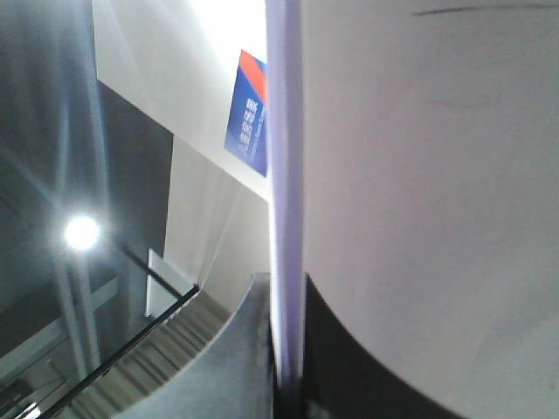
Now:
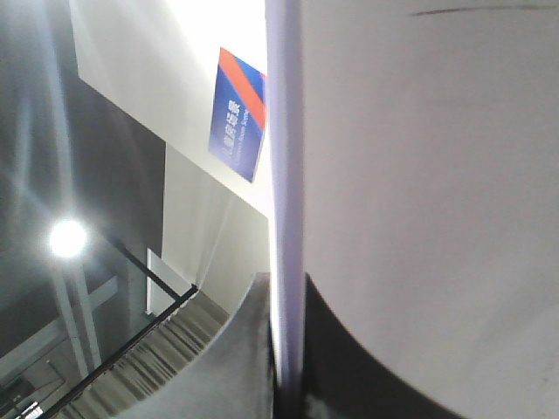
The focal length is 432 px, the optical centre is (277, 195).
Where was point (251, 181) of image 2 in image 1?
[265, 175]
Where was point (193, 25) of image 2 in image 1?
[216, 29]
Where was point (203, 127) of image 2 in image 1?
[221, 124]
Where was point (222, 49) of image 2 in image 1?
[243, 51]
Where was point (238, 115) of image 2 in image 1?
[255, 113]
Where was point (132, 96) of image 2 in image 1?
[150, 95]
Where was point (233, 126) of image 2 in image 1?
[250, 123]
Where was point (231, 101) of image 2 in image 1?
[249, 100]
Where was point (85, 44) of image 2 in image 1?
[105, 46]
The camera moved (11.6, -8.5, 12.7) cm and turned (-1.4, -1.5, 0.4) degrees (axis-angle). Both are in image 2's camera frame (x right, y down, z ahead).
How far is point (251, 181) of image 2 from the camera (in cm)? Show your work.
Same point in image 1: (265, 175)
Lens distortion: small
With the camera's turn undone = (265, 175) rotated by (1.4, 1.5, -0.4) degrees = (276, 164)
Disparity in x = 276 − 251 = 25 px
Pixels from centre = 276 − 277 = -1 px
Depth = (focal length × move right − pixels from centre × move ahead) / disparity = (432 × 11.6 − (-1) × 12.7) / 25 = (5011.2 − (-12.7)) / 25 = 5023.9 / 25 = 201.0 cm
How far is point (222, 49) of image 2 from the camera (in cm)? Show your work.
Same point in image 1: (243, 51)
Lens distortion: small
With the camera's turn undone = (243, 51) rotated by (1.4, 1.5, -0.4) degrees = (253, 40)
Disparity in x = 253 − 222 = 31 px
Pixels from centre = 253 − 277 = -24 px
Depth = (focal length × move right − pixels from centre × move ahead) / disparity = (432 × 11.6 − (-24) × 12.7) / 31 = (5011.2 − (-304.8)) / 31 = 5316 / 31 = 171.5 cm
